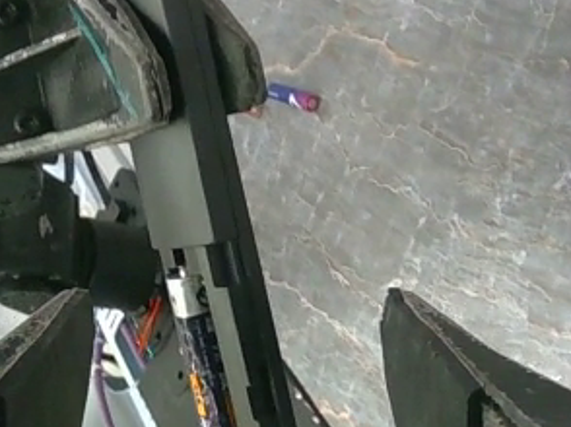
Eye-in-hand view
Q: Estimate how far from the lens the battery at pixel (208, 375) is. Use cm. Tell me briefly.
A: 16.5 centimetres or so.
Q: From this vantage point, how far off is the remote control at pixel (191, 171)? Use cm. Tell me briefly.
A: 15.1 centimetres, roughly.
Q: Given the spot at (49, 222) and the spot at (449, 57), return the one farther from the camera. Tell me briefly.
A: the spot at (49, 222)
